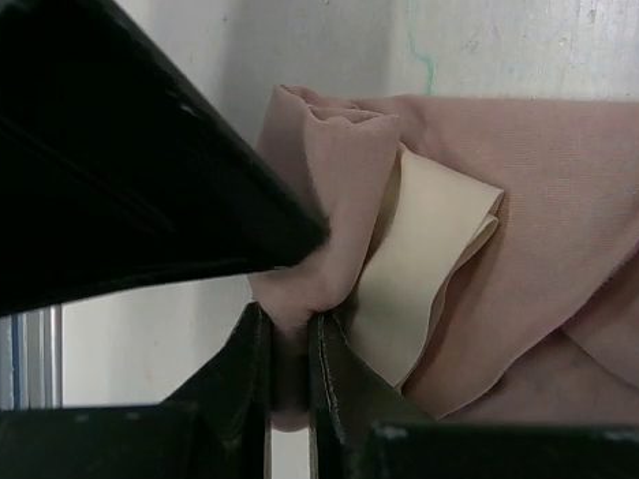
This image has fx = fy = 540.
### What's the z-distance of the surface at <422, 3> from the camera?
Somewhere near 13.3 cm.

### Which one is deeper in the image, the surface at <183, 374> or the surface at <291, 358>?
Farther: the surface at <183, 374>

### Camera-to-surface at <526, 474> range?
I'd say 3.3 cm.

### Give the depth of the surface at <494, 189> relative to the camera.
11.6 cm from the camera.

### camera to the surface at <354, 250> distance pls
Maybe 12.7 cm.

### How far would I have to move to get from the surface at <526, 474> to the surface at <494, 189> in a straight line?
Around 9.0 cm.

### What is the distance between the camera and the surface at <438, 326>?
The surface at <438, 326> sits about 12.7 cm away.

